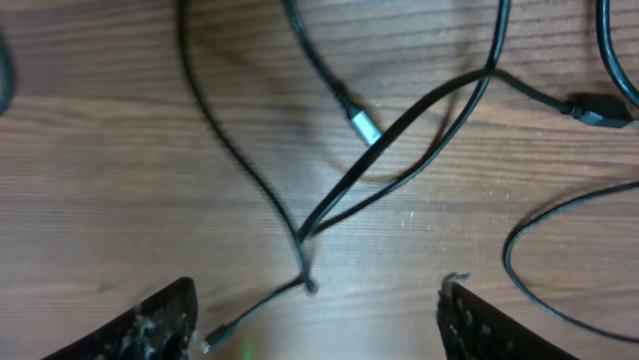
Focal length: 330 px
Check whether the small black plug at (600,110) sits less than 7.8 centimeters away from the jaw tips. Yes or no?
No

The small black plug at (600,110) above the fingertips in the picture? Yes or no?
Yes

